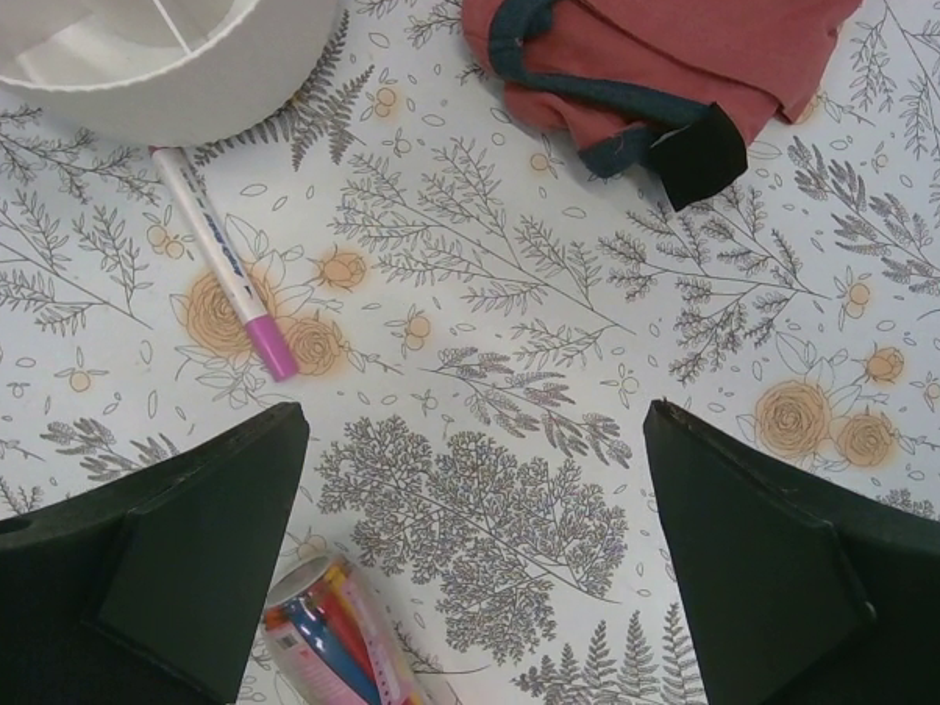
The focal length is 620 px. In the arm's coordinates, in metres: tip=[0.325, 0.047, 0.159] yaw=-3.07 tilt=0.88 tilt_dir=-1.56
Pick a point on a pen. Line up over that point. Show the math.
Pen: at (172, 164)
Going straight down, the gripper lands at: (456, 377)
Gap right in the picture ≈ -0.128 m
Gap up in the picture ≈ 0.096 m
Picture right, in the arm's axes = (cos(yaw), sin(yaw)) = (cos(-3.07), sin(-3.07)) = (-0.997, -0.072)
Picture up, in the arm's axes = (-sin(yaw), cos(yaw)) = (0.072, -0.997)
Move = gap right × picture right + gap up × picture up = -0.128 × (-0.997, -0.072) + 0.096 × (0.072, -0.997) = (0.135, -0.086) m
Target = tip + move = (0.325, 0.047) + (0.135, -0.086) = (0.460, -0.039) m
Distance to move = √(0.135² + (-0.086)²) = 0.160 m
Lined up to begin with (within 0.02 m)? 0.160 ≥ 0.02, so no
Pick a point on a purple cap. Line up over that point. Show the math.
Purple cap: at (263, 330)
Going straight down, the gripper lands at: (456, 377)
Gap right in the picture ≈ -0.089 m
Gap up in the picture ≈ 0.022 m
Picture right, in the arm's axes = (cos(yaw), sin(yaw)) = (cos(-3.07), sin(-3.07)) = (-0.997, -0.072)
Picture up, in the arm's axes = (-sin(yaw), cos(yaw)) = (0.072, -0.997)
Move = gap right × picture right + gap up × picture up = -0.089 × (-0.997, -0.072) + 0.022 × (0.072, -0.997) = (0.090, -0.016) m
Target = tip + move = (0.325, 0.047) + (0.090, -0.016) = (0.415, 0.031) m
Distance to move = √(0.090² + (-0.016)²) = 0.091 m
Lined up to begin with (within 0.02 m)? 0.091 ≥ 0.02, so no
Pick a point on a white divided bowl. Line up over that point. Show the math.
White divided bowl: at (155, 49)
Going straight down, the gripper lands at: (456, 377)
Gap right in the picture ≈ -0.128 m
Gap up in the picture ≈ 0.140 m
Picture right, in the arm's axes = (cos(yaw), sin(yaw)) = (cos(-3.07), sin(-3.07)) = (-0.997, -0.072)
Picture up, in the arm's axes = (-sin(yaw), cos(yaw)) = (0.072, -0.997)
Move = gap right × picture right + gap up × picture up = -0.128 × (-0.997, -0.072) + 0.140 × (0.072, -0.997) = (0.138, -0.130) m
Target = tip + move = (0.325, 0.047) + (0.138, -0.130) = (0.463, -0.083) m
Distance to move = √(0.138² + (-0.130)²) = 0.190 m
Lined up to begin with (within 0.02 m)? 0.190 ≥ 0.02, so no
